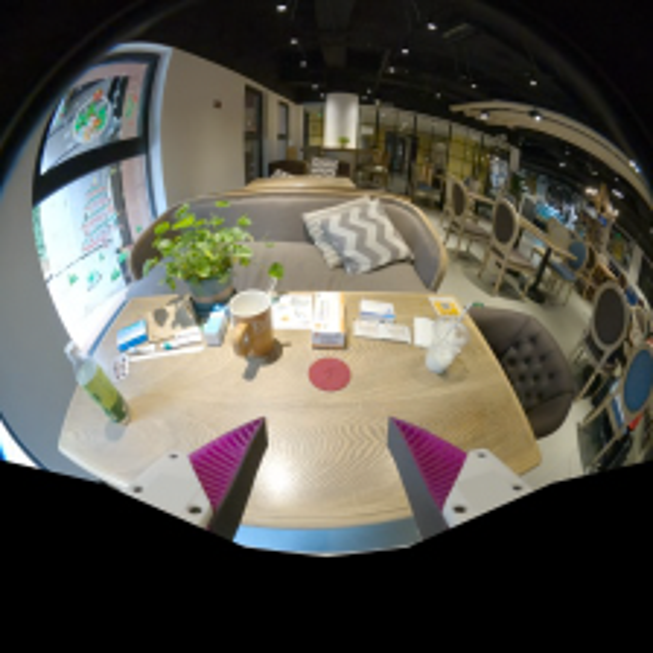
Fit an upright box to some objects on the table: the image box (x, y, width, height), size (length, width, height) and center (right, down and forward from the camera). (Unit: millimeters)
- white box: [312, 292, 35, 58]; [155, 77, 53]; [4, -18, 632] mm

